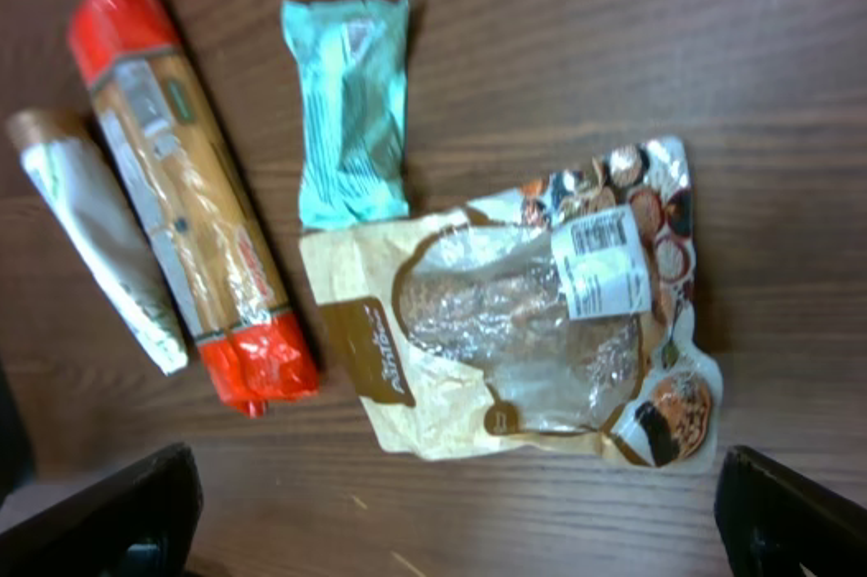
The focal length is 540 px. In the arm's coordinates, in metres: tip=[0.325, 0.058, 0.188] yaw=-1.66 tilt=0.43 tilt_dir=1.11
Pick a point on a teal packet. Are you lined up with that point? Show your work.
Teal packet: at (346, 35)
Going straight down, the gripper lands at: (602, 262)
Offset right in the image ≈ -0.134 m
Offset up in the image ≈ 0.105 m
Image right, in the arm's axes = (cos(yaw), sin(yaw)) = (cos(-1.66), sin(-1.66)) = (-0.089, -0.996)
Image up, in the arm's axes = (-sin(yaw), cos(yaw)) = (0.996, -0.089)
Move = offset right · image right + offset up · image up = -0.134 · (-0.089, -0.996) + 0.105 · (0.996, -0.089) = (0.117, 0.124) m
Goal = tip + move = (0.325, 0.058) + (0.117, 0.124) = (0.442, 0.182) m
Length of the move = √(0.117² + 0.124²) = 0.170 m
Lined up (within 0.02 m)? 0.170 ≥ 0.02, so no
